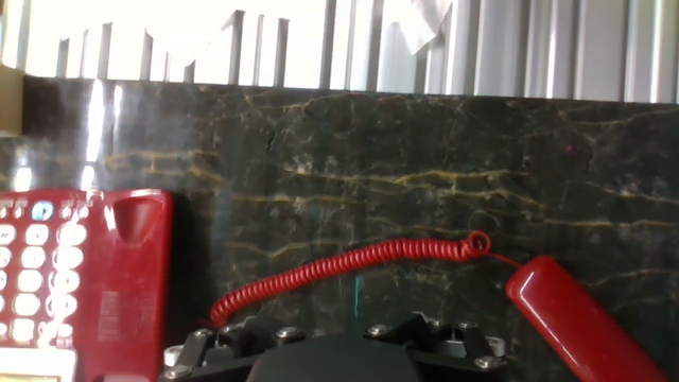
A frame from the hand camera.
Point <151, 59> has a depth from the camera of 15.0in.
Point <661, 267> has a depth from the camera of 15.7in.
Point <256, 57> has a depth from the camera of 15.1in.
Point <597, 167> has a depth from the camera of 15.4in.
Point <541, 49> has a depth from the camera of 15.2in.
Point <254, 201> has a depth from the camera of 15.3in.
